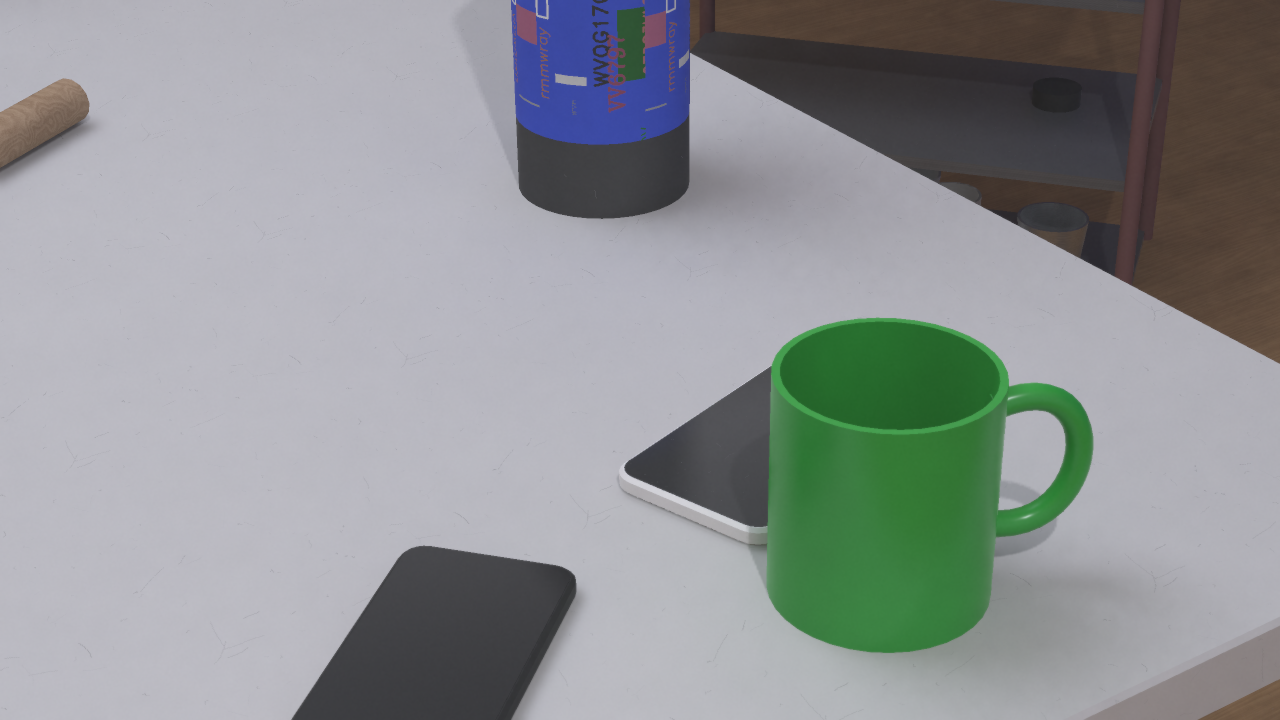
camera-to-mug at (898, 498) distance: 70.6cm
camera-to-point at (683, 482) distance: 82.1cm
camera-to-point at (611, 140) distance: 102.9cm
